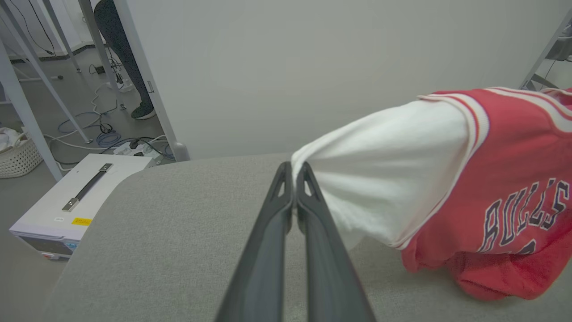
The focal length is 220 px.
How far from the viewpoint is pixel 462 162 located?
5.22 inches

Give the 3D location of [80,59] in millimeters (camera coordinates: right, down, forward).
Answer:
(-2060, -950, 2091)

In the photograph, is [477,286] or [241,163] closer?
[477,286]

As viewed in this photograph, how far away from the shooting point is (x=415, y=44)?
58.2 cm

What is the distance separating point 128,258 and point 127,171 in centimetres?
52.3

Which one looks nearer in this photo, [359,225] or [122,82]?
[359,225]

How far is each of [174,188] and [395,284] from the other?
1.342 feet

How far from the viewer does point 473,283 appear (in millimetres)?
262

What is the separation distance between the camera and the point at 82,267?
315 mm

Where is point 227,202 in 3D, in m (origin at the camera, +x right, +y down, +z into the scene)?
(-0.104, 0.087, 0.392)

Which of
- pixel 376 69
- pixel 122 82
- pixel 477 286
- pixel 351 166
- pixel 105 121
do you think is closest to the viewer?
pixel 351 166

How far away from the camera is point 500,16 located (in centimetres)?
54.8

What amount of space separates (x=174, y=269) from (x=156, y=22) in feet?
1.722

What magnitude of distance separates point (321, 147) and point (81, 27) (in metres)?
3.383

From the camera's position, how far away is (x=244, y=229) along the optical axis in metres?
0.351

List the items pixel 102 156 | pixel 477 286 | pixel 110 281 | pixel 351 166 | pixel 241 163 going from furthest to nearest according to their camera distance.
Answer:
pixel 102 156 > pixel 241 163 > pixel 110 281 > pixel 477 286 > pixel 351 166

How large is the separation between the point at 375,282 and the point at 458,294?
0.112 m

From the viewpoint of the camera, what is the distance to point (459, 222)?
18.5 centimetres

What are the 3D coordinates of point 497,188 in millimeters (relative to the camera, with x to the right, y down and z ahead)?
(176, 29, 174)

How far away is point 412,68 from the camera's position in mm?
624

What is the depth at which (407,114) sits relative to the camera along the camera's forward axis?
126mm

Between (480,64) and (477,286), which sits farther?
(480,64)

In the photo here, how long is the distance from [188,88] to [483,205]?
65.2 centimetres
